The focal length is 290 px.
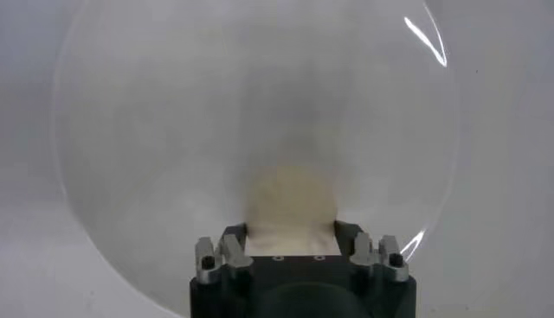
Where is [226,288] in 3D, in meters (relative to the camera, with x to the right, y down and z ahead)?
(-0.026, 0.061, 0.140)

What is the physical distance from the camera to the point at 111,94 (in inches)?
7.67

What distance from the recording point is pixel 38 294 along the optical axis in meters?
0.205

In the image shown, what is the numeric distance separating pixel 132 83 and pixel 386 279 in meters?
0.204

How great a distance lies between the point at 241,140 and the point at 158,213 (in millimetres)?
84

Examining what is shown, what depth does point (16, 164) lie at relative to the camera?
19.7cm

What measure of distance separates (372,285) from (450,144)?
0.173 metres

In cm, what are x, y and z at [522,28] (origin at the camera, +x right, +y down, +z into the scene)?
(24.6, -13.8, 28.5)

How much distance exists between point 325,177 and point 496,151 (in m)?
0.195

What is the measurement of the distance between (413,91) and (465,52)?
0.276ft

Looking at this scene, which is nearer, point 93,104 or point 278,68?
point 93,104

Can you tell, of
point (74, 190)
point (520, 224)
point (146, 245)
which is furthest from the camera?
point (520, 224)

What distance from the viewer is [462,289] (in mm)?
305

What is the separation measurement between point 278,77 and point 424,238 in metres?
0.206

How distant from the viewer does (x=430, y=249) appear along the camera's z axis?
286 millimetres

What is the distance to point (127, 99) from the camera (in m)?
0.200

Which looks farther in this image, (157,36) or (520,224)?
(520,224)

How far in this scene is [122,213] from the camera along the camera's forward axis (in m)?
0.205

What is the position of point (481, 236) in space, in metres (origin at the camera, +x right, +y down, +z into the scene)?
(0.218, 0.077, 0.303)

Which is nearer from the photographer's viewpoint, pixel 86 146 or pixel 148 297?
pixel 86 146

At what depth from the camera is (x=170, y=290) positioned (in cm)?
21.8

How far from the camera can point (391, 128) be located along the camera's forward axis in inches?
9.82

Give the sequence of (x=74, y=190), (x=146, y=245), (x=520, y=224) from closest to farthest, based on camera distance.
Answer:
(x=74, y=190), (x=146, y=245), (x=520, y=224)
